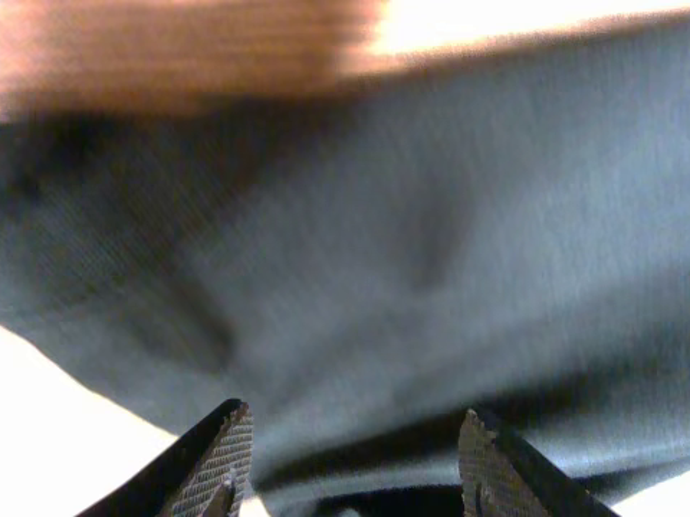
[request] Compared with point x=416, y=91, is point x=580, y=293 farther from the camera? Answer yes or no.
[reply] Yes
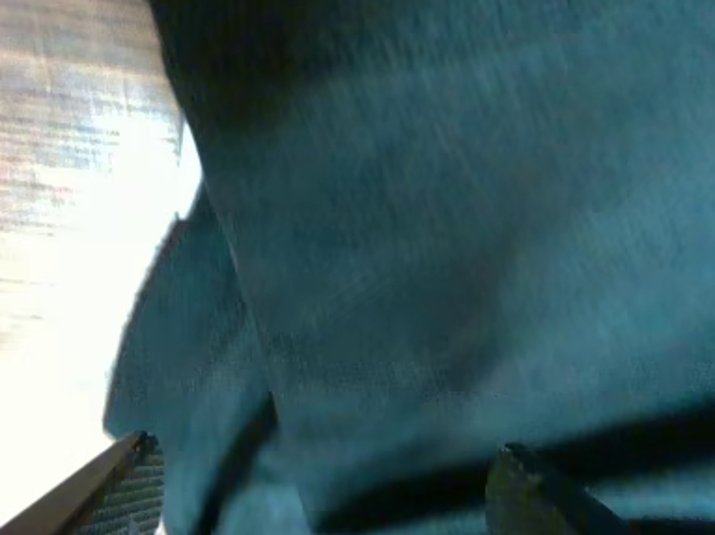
[request] Compared with point x=275, y=409, is point x=665, y=185 farther from the camera? Answer yes or no.
[reply] No
